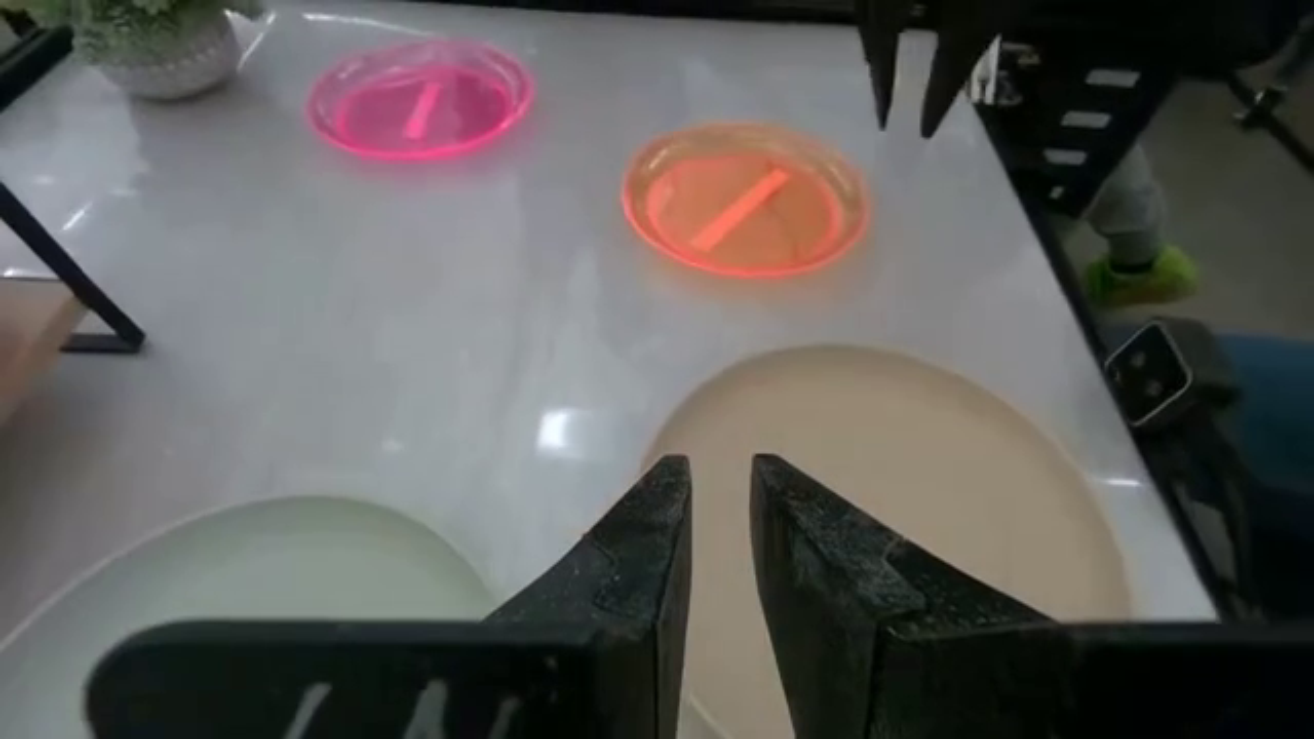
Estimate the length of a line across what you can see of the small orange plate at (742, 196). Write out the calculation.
Physical size ~ 16.0 cm
Opposite edges: (623, 200), (867, 200)
Size in the image = 867 - 623 = 244 px
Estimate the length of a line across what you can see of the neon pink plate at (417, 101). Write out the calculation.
Physical size ~ 16.1 cm
Opposite edges: (311, 119), (530, 83)
Size in the image = sqrt((530 - 311)**2 + (119 - 83)**2) = 222 px
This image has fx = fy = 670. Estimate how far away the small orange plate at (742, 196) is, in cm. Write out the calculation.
Depth = focal length * physical size / size in the image = 670 * 16.0 / 244 = 43.9 cm
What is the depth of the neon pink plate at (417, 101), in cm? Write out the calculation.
Depth = focal length * physical size / size in the image = 670 * 16.1 / 222 = 48.6 cm
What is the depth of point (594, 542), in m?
0.073
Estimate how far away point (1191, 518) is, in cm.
30.6
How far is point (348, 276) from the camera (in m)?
0.389
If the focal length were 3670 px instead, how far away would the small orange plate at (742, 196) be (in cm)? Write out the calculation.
Depth = focal length * physical size / size in the image = 3670 * 16.0 / 244 = 240.7 cm
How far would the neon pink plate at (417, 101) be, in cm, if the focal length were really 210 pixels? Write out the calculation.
Depth = focal length * physical size / size in the image = 210 * 16.1 / 222 = 15.2 cm
